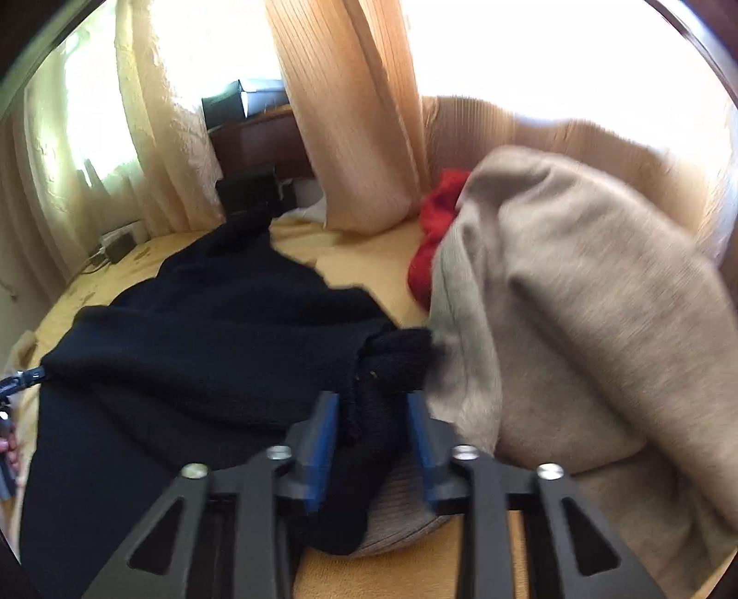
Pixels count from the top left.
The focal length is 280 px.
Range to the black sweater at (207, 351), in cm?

Approx. 17.6 cm.

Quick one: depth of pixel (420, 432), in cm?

Approx. 8.8 cm.

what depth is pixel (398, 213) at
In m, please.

Approx. 0.304 m.

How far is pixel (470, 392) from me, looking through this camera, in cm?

Approx. 11.6 cm.

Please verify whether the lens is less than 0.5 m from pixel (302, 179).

Yes.

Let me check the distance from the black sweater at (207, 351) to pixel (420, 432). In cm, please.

Approx. 15.9 cm.

